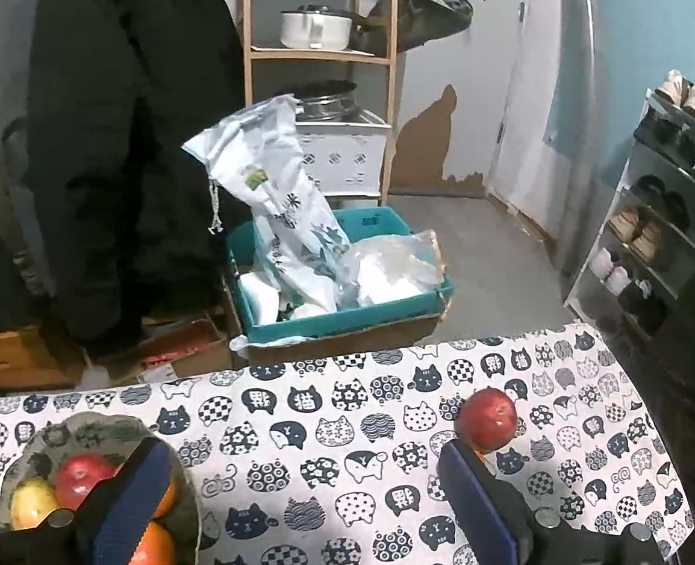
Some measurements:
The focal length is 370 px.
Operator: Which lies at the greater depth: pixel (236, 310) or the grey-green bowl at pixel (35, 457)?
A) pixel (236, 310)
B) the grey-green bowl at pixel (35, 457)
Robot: A
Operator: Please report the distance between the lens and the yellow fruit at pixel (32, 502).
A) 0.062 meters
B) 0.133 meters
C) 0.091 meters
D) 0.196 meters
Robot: D
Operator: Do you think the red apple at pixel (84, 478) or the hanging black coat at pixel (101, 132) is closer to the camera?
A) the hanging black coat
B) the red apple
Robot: B
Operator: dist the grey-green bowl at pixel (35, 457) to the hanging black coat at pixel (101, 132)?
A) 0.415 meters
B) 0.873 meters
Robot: A
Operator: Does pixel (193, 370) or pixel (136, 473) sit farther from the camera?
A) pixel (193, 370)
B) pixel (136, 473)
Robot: A
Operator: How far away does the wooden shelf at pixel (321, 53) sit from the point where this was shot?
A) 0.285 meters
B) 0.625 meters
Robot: B
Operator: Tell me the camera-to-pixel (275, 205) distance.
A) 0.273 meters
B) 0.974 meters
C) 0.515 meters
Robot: C
